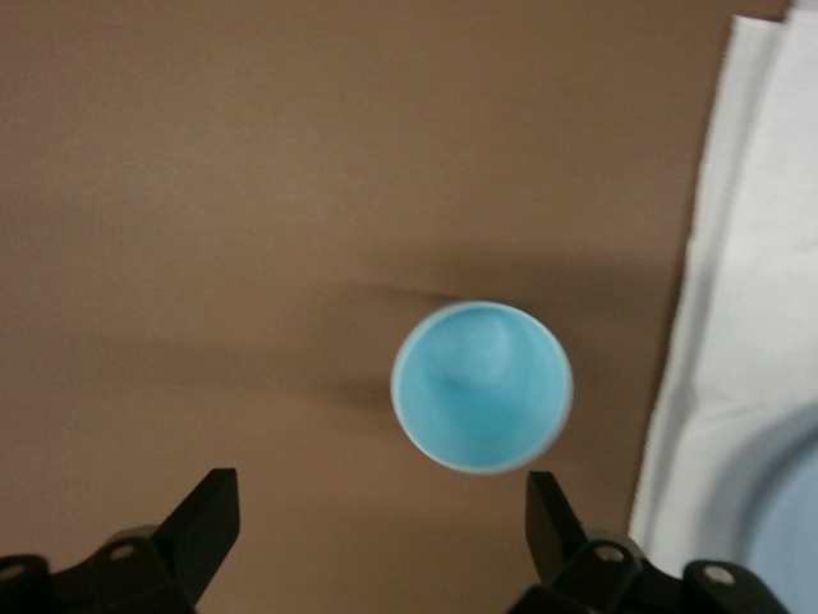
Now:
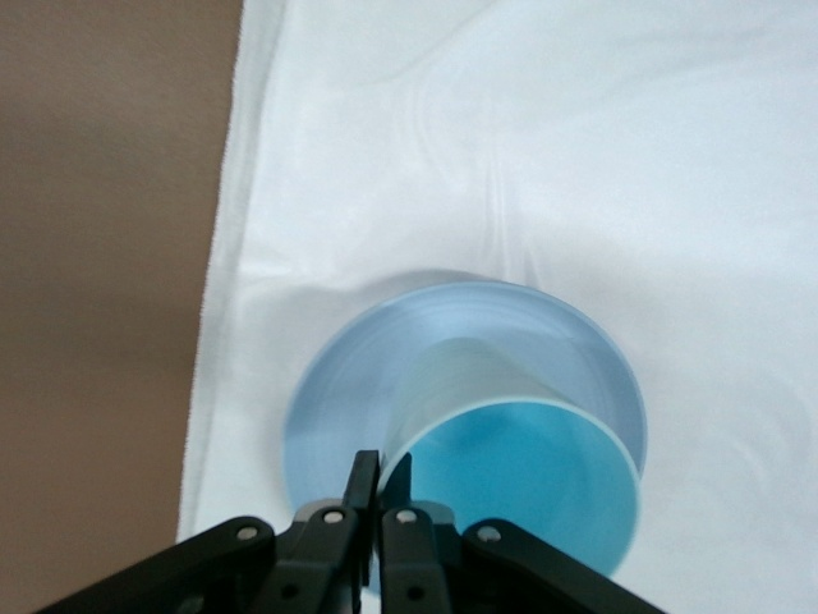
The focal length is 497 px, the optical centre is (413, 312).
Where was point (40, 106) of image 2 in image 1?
[527, 292]
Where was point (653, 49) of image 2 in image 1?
out of view
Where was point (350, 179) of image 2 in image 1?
[780, 319]
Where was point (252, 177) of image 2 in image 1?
[696, 327]
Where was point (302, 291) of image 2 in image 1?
[735, 416]
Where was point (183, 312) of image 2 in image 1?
[630, 444]
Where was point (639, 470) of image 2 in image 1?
out of view
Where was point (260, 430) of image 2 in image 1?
[692, 539]
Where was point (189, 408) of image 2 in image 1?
[630, 525]
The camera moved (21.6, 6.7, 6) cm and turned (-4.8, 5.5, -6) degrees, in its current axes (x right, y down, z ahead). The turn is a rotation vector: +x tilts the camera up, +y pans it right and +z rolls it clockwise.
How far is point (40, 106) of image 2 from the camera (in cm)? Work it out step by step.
Match in image 1: (527, 292)
Lens distortion: small
Corrected for the turn = (527, 292) rotated by (4.8, -5.5, 6) degrees = (482, 260)
Parallax in x = 482 - 40 = 442 px
Pixels from centre = 482 - 413 = 69 px
Depth = (focal length × move right - pixels from centre × move ahead) / parallax = (497 × 21.6 - 69 × 6) / 442 = (10735.2 - 414) / 442 = 10321.2 / 442 = 23.4 cm
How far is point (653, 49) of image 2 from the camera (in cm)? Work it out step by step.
Match in image 1: out of view, so can't triangulate
Depth ≈ 24.1 cm
